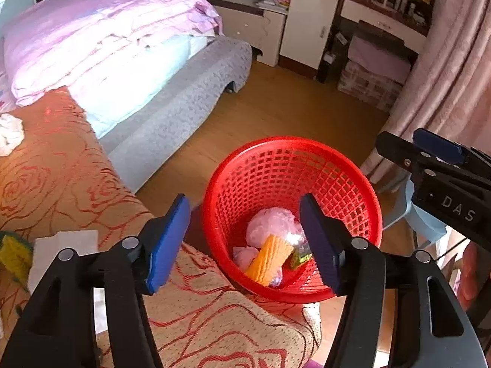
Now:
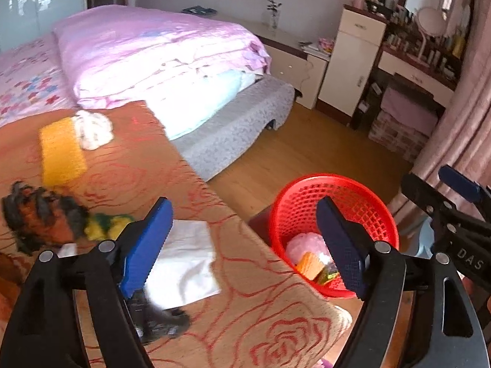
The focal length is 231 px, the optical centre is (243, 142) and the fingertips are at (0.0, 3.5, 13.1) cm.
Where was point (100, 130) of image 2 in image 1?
[8, 132]
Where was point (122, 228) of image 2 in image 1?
[7, 249]
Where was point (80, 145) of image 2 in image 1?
out of view
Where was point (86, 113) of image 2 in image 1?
out of view
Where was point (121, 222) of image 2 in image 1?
[6, 244]
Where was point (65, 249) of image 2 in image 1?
out of view
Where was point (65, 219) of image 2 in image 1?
out of view
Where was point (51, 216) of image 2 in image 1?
out of view
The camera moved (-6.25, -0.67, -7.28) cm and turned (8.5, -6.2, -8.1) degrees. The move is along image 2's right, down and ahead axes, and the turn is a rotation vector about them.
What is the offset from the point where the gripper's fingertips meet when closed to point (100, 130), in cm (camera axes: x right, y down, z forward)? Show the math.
Match in image 1: (8, 132)
Lens distortion: too large to triangulate
Estimated depth ≈ 26.9 cm
Right of the camera ≈ -19.3 cm
Down from the camera ≈ -1.7 cm
From the fingertips = (right, down, depth) − fingertips = (-19.3, -1.7, 26.9) − (0.0, 3.5, 13.1) = (-19.3, -5.2, 13.8) cm
If I closed now, would that point be between the fingertips? no
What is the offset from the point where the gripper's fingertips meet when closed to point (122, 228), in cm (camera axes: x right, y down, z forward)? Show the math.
Match in image 1: (7, 249)
Lens distortion: too large to triangulate
Estimated depth ≈ 16.0 cm
Right of the camera ≈ -9.9 cm
Down from the camera ≈ 7.0 cm
From the fingertips = (right, down, depth) − fingertips = (-9.9, 7.0, 16.0) − (0.0, 3.5, 13.1) = (-9.9, 3.5, 2.9) cm
If I closed now, would that point be between the fingertips? no
